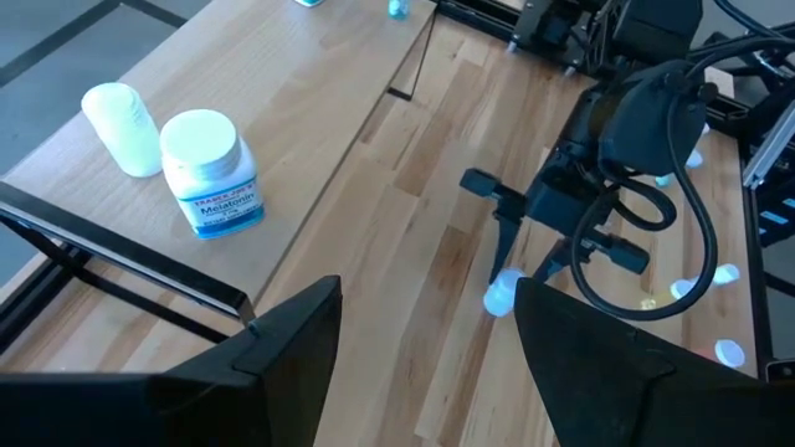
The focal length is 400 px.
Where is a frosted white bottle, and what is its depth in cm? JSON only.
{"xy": [208, 159], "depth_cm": 21.5}
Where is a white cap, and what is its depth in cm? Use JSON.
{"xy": [729, 353], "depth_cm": 40.7}
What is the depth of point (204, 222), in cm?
25.8
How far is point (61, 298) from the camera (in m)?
0.38
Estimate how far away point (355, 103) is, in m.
0.36
